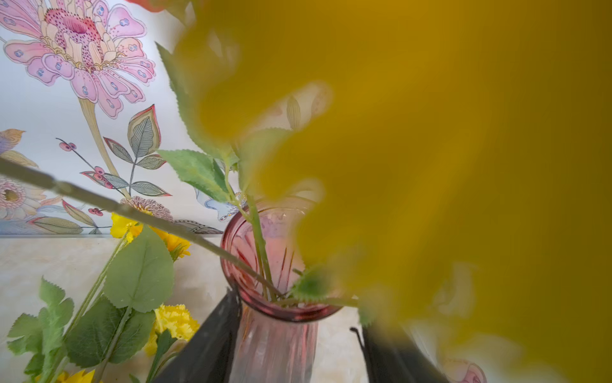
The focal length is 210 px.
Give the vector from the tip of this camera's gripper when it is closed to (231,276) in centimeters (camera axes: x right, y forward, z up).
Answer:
(-3.2, 0.5, 1.0)

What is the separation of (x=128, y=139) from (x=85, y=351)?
244 millimetres

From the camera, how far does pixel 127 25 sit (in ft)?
0.82

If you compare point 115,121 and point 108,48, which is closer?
point 108,48

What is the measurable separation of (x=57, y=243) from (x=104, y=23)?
33.0 cm

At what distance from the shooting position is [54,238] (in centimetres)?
35.4

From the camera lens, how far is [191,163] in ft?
0.44

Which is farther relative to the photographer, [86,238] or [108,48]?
[86,238]

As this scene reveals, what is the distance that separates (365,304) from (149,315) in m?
0.29

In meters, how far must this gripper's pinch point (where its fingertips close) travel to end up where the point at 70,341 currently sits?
0.26

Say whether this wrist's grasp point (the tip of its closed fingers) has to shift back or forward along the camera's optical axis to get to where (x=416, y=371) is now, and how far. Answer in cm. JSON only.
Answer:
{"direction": "back", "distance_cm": 3.8}

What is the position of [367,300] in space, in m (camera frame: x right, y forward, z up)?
(0.022, 0.070, -0.036)

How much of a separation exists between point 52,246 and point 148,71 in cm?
31.4

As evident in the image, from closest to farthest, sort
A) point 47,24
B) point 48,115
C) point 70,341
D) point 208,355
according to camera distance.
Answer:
point 208,355 → point 70,341 → point 47,24 → point 48,115

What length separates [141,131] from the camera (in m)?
0.31

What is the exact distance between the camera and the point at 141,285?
0.25 metres

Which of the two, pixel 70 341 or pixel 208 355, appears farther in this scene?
pixel 70 341

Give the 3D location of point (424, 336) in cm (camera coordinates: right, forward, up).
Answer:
(4.7, 7.9, -5.3)

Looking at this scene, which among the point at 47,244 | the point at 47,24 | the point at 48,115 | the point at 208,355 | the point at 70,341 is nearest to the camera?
the point at 208,355

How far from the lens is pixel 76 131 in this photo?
0.30 m

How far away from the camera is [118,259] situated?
249 millimetres

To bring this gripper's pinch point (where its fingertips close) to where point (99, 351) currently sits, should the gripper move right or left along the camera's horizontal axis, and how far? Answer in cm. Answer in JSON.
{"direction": "left", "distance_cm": 19.9}

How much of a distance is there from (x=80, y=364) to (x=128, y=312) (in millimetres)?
47

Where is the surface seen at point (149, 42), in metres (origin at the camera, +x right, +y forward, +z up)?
(-0.183, 0.262, 0.161)

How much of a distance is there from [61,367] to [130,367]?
67 millimetres

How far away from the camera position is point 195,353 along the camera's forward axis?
6.4 cm

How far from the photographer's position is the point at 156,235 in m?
0.26
